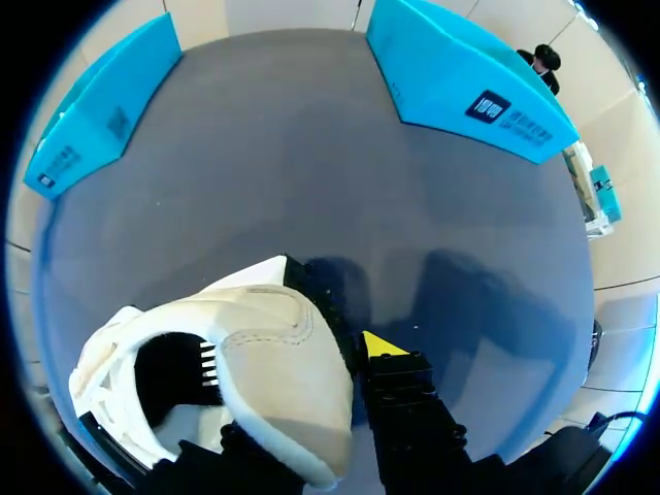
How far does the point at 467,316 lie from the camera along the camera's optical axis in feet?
0.677

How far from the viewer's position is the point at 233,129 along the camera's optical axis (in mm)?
197

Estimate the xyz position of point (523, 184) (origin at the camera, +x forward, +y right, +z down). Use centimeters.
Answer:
(27.1, 31.5, -12.3)

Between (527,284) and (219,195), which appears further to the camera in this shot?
(527,284)

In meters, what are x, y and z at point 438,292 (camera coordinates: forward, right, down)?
(0.204, 0.096, 0.039)

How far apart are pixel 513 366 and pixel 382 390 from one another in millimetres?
281

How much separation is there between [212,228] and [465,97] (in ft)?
1.029

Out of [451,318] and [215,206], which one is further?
[451,318]

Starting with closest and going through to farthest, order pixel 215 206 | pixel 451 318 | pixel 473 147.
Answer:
pixel 215 206, pixel 451 318, pixel 473 147

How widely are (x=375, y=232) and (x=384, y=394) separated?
0.496 feet

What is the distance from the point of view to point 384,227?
0.205 m

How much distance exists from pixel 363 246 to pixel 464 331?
5.81 inches

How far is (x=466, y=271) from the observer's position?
0.704ft

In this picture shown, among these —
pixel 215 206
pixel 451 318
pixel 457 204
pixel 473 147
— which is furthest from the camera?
pixel 473 147

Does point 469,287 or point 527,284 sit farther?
point 527,284

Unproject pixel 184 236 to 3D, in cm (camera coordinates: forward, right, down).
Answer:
(17.0, -15.6, -1.7)

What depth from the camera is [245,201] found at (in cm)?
18.6

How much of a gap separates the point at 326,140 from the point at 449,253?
0.589 feet

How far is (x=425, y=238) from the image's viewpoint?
211 mm

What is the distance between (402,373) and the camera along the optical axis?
0.081 metres

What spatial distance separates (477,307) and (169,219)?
13.80 inches

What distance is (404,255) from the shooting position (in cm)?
20.4

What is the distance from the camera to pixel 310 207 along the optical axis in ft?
0.644
